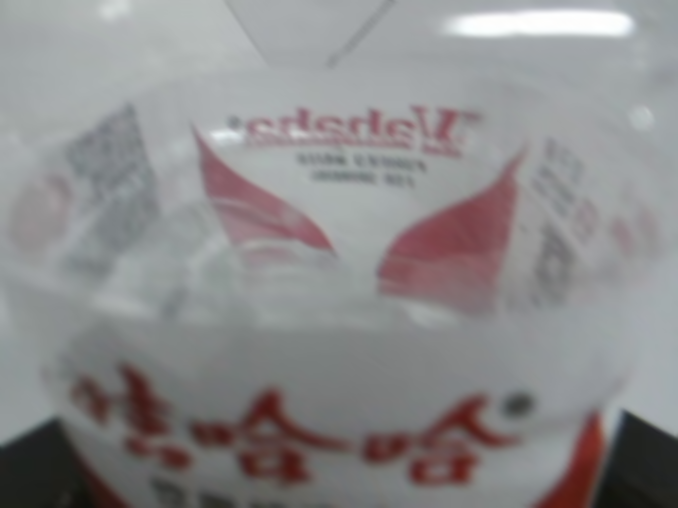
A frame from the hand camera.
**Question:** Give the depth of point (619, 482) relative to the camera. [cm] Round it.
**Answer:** 6 cm

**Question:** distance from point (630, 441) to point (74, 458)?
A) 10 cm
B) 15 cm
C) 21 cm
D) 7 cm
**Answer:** D) 7 cm

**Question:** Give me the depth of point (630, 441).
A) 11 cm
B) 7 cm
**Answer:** B) 7 cm

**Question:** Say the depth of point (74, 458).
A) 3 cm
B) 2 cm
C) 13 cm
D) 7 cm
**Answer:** D) 7 cm

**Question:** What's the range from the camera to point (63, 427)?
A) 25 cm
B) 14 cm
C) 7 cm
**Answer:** C) 7 cm

